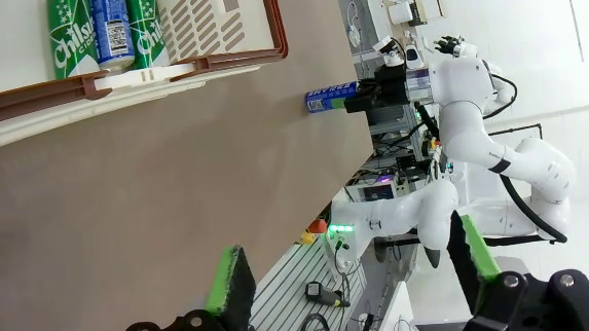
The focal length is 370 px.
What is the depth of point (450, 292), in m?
3.518
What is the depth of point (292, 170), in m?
0.757
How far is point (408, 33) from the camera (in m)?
2.797
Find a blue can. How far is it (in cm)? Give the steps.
Pixel: (330, 98)
Opposite edges: (306, 103), (356, 92)
Span in pixels = sqrt((356 - 306)^2 + (103 - 92)^2) = 51 px
Actual span: about 11.8 cm
Distance = focal length * actual span / span in pixels = 370 * 11.8 / 51 = 85.6 cm
